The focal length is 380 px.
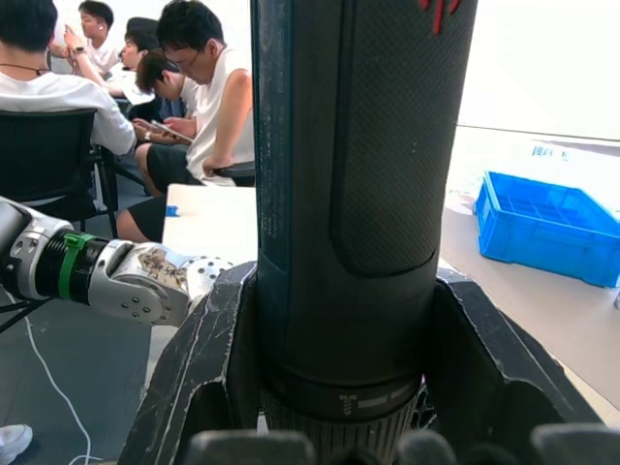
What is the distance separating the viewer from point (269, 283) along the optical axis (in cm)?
7.1

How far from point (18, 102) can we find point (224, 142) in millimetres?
520

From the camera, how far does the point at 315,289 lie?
2.56 inches

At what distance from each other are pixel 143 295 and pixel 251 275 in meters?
0.230

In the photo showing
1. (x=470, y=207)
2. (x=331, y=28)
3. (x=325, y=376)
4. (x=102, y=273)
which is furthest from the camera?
(x=470, y=207)

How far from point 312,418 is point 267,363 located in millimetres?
14

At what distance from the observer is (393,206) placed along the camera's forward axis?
0.199 feet

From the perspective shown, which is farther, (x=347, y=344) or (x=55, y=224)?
(x=55, y=224)

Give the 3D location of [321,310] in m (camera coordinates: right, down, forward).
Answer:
(0.002, 0.014, 0.066)

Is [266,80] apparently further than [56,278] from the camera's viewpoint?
No

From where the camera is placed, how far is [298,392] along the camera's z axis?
7.6cm

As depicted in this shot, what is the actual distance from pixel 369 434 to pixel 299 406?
1.6 centimetres

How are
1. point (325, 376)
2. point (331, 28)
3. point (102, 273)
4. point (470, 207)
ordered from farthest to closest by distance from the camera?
point (470, 207), point (102, 273), point (325, 376), point (331, 28)

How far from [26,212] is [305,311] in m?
0.312

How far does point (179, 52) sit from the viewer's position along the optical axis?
117.8cm

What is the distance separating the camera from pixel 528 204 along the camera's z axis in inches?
28.80

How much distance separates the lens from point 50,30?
1008 millimetres

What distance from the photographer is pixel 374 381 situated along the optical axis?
0.073m

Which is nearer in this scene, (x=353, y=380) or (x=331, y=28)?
(x=331, y=28)

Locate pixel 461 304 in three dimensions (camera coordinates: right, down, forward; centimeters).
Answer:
(2.8, 1.4, 7.0)

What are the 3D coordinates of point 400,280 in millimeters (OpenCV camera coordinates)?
(16, 9, 66)

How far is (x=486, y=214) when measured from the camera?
1.985ft
